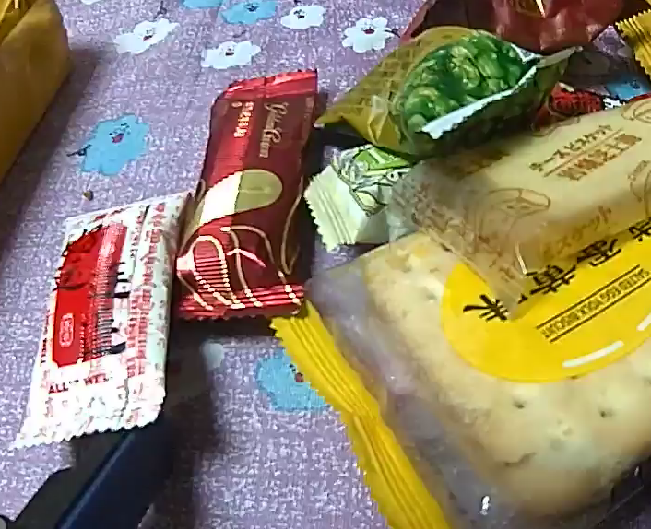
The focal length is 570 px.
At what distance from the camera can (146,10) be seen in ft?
0.694

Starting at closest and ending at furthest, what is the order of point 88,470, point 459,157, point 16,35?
1. point 88,470
2. point 459,157
3. point 16,35

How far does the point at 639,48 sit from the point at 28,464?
0.665 feet

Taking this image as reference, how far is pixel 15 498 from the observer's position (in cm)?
10.8

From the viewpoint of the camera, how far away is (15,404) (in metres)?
0.121

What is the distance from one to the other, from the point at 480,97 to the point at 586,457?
72mm

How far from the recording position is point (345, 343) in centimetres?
10.7

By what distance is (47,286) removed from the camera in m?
0.140

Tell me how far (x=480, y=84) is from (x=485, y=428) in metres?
0.068

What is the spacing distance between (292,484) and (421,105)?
0.078m

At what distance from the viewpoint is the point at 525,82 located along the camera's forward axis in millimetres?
110

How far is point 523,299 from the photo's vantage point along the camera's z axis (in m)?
0.095

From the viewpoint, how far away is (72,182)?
0.161m

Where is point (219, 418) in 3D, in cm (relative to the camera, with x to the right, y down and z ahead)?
(-2.3, 3.2, 11.5)

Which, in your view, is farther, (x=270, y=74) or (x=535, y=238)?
(x=270, y=74)

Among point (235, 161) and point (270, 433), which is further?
point (235, 161)

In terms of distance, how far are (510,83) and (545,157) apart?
0.058 feet

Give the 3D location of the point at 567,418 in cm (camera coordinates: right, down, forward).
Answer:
(3.8, 2.5, 8.3)

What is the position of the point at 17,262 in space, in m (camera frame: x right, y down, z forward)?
(-0.089, 0.000, 0.146)

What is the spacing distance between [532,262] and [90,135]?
0.144 metres

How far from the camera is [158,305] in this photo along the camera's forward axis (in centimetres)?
11.6

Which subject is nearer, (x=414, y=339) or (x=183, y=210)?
(x=414, y=339)

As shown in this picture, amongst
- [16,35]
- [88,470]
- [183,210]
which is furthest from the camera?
[16,35]
